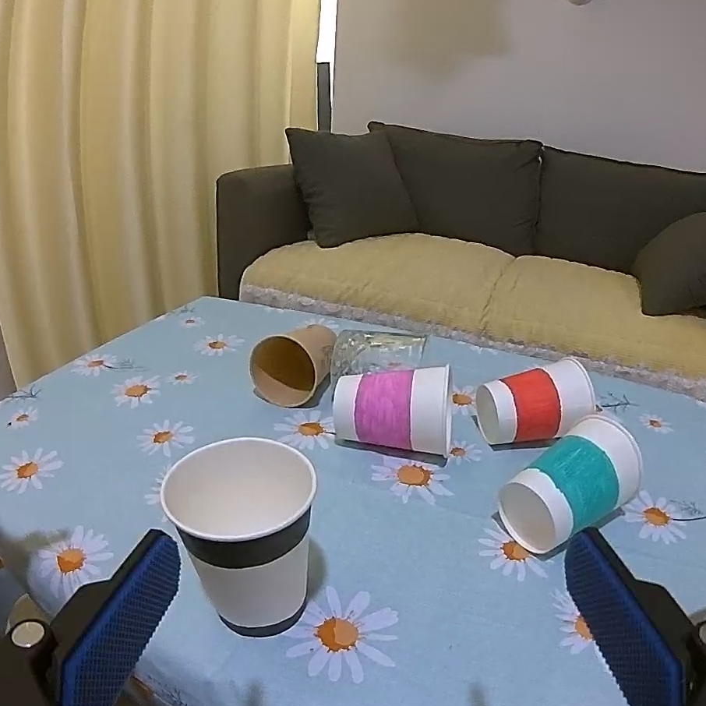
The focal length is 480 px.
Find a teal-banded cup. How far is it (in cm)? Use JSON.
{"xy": [588, 475], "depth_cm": 28.6}
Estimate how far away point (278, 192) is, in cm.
107.3
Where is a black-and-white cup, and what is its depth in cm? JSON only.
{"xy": [238, 499], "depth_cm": 23.8}
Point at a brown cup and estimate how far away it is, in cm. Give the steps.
Pixel: (289, 366)
Edge pixels: (251, 380), (330, 358)
Size in pixels = √((330 − 251)² + (380 − 358)²) = 82 px
True size ≈ 8.3 cm
Distance = focal length × true size / size in pixels = 480 × 8.3 / 82 = 48.6 cm
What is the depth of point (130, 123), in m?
0.89
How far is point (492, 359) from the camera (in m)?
0.57
